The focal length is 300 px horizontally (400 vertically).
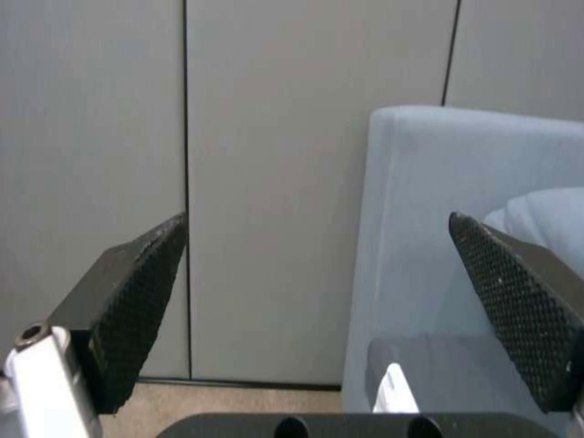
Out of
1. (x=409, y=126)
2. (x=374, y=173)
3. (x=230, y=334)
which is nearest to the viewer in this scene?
(x=409, y=126)

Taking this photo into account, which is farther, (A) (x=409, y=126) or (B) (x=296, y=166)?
(B) (x=296, y=166)

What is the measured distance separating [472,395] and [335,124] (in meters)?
0.455

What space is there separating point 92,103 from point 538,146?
2.865ft

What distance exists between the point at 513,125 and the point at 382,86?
250mm

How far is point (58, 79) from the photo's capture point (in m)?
0.611

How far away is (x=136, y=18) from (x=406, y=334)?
70.4 cm

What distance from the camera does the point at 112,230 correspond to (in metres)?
0.708

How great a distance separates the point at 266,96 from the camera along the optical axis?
2.108ft

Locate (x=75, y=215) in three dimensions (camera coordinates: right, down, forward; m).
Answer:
(-0.507, -0.008, 0.690)

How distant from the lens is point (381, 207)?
1.874 feet

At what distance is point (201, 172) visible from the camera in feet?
2.242

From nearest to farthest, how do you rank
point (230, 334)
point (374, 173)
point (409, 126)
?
point (409, 126) → point (374, 173) → point (230, 334)

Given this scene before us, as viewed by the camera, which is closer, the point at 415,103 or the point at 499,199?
the point at 499,199

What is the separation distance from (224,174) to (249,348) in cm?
37.9

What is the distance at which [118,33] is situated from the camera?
596 millimetres

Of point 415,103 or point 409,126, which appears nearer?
point 409,126

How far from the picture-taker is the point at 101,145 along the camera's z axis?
653 millimetres

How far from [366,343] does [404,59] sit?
1.486 ft

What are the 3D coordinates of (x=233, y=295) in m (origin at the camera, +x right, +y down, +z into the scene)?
(-0.153, 0.151, 0.779)

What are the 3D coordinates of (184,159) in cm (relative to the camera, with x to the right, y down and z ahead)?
(-24.5, -10.3, 67.3)

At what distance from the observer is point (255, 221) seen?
72.3cm

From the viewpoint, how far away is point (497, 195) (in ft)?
1.713
